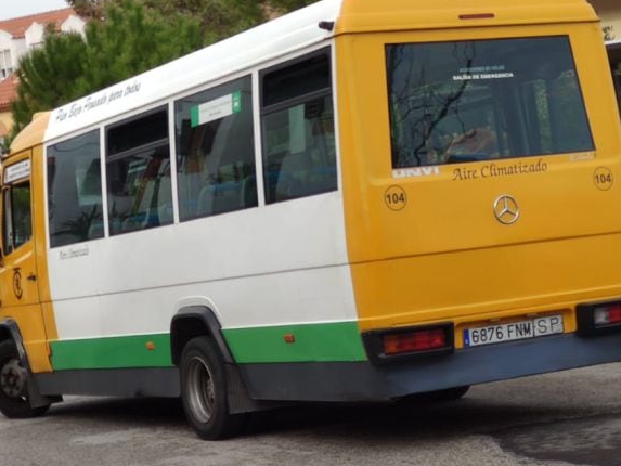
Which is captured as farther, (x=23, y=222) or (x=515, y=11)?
(x=23, y=222)

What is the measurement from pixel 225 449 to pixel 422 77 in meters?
3.08

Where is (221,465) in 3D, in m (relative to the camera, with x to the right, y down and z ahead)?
(-0.57, 1.49, 9.85)

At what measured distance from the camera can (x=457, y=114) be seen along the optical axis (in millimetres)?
9277

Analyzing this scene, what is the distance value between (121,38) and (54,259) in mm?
14966

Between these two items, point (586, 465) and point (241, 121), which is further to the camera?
point (241, 121)

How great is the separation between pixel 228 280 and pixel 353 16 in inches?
88.3

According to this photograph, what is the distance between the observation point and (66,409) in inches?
621

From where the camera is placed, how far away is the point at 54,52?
28.1 m

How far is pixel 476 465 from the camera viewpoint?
8.66m

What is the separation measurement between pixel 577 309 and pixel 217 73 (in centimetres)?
293

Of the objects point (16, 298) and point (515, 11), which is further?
point (16, 298)

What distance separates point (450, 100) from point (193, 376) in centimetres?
319

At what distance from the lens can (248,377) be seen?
1044 centimetres

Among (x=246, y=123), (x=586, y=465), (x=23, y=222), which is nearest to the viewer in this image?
(x=586, y=465)

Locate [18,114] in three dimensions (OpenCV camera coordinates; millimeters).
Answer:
(-5446, -2216, 28422)

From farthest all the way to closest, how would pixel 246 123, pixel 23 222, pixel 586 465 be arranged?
pixel 23 222 > pixel 246 123 > pixel 586 465

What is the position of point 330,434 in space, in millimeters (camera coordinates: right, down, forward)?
(139, 1431, 10911)

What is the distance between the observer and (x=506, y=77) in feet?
30.9

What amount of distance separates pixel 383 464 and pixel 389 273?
1.16 metres

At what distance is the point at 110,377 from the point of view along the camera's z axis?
12.6 metres

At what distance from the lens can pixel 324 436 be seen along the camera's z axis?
10.8 m

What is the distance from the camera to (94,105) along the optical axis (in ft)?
41.1
